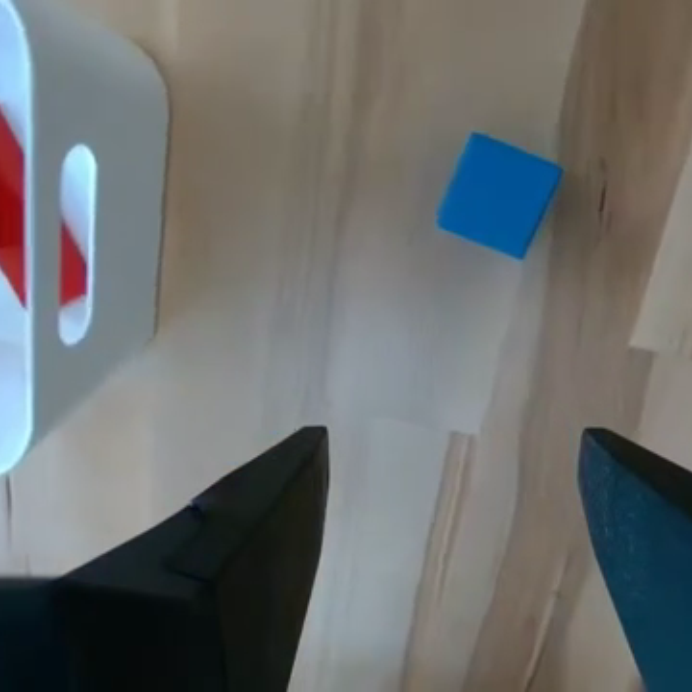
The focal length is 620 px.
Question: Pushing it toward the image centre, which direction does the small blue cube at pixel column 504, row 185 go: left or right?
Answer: Left

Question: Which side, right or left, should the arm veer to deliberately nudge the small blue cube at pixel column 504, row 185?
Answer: Right

